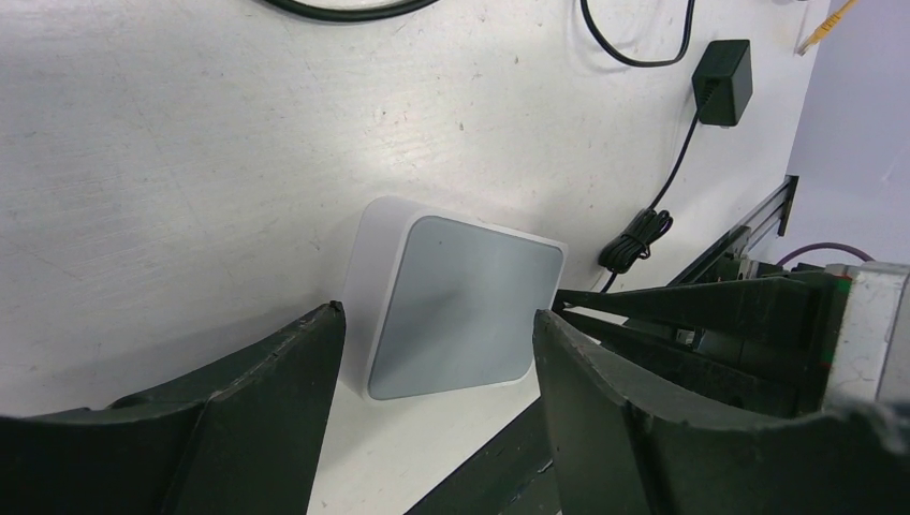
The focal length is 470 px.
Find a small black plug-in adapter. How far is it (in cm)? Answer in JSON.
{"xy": [721, 77], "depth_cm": 30.1}
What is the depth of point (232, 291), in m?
0.132
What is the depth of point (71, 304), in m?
0.106
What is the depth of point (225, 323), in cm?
13.4
